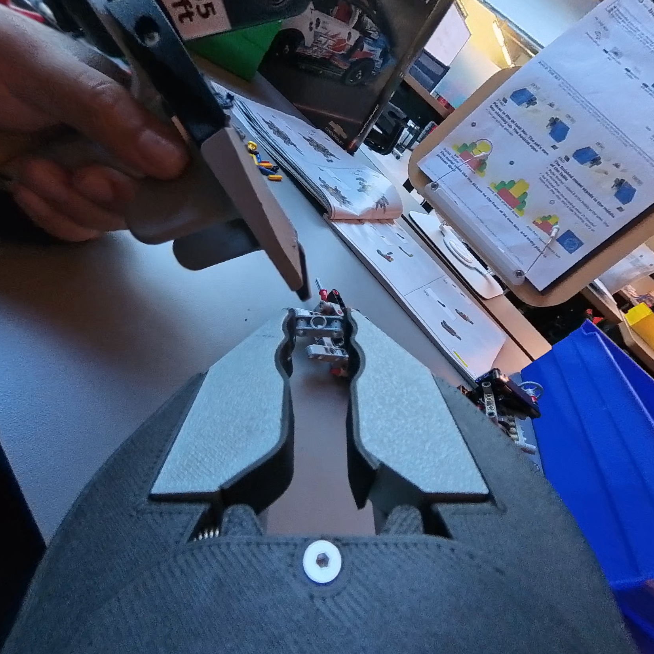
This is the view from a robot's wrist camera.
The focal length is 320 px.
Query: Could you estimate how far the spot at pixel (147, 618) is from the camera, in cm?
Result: 4.1
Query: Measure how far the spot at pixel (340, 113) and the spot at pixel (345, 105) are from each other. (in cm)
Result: 1.5
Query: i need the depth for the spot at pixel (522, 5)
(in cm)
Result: 525.4
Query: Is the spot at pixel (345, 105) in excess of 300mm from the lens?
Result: yes
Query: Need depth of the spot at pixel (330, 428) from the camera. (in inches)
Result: 8.0
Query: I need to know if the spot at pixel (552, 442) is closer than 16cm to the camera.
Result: no
